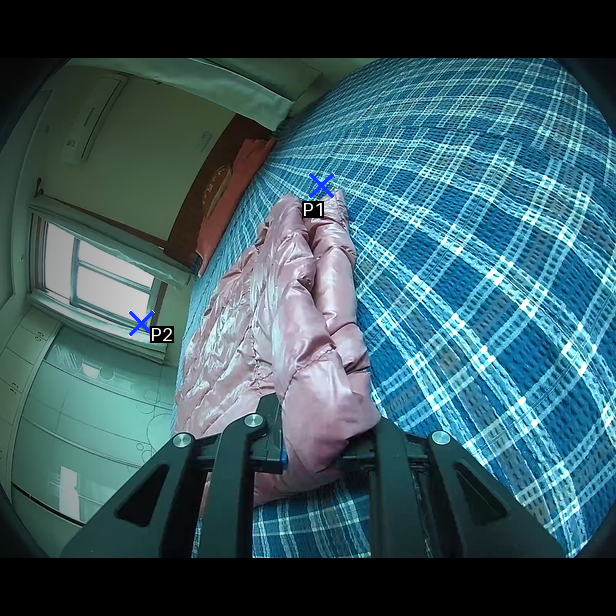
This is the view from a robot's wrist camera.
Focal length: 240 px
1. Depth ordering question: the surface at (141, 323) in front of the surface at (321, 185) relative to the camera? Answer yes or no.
No.
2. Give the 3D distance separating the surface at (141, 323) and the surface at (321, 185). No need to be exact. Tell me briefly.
Around 273 centimetres, point to point.
